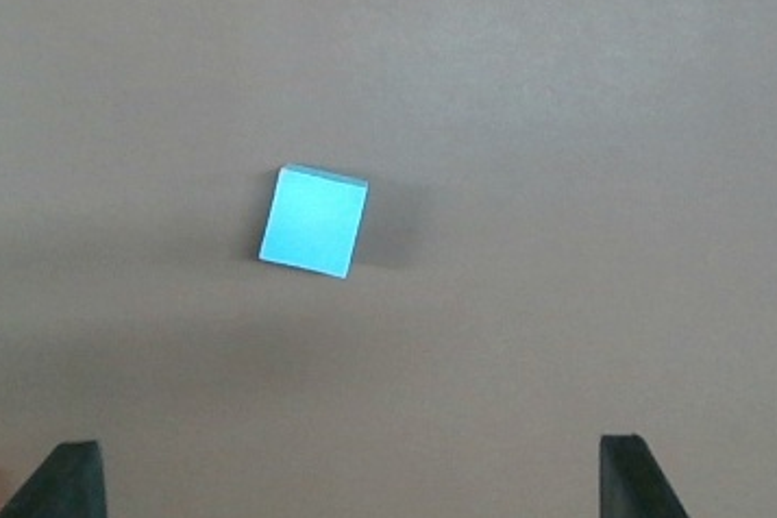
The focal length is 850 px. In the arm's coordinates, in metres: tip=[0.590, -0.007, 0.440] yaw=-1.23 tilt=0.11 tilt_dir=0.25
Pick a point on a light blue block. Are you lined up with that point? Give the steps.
Light blue block: pixel (314, 214)
Spot straight below the gripper: (384, 221)
Offset right in the image ~ -0.045 m
Offset up in the image ~ 0.012 m
Image right, in the arm's axes = (cos(yaw), sin(yaw)) = (cos(-1.23), sin(-1.23)) = (0.334, -0.942)
Image up, in the arm's axes = (-sin(yaw), cos(yaw)) = (0.942, 0.334)
Move = offset right * image right + offset up * image up = -0.045 * (0.334, -0.942) + 0.012 * (0.942, 0.334) = (-0.004, 0.046) m
Goal = tip + move = (0.590, -0.007) + (-0.004, 0.046) = (0.586, 0.039) m
Distance to move = sqrt((-0.004)**2 + 0.046**2) = 0.046 m
Lined up (within 0.02 m)? 0.046 >= 0.02, so no
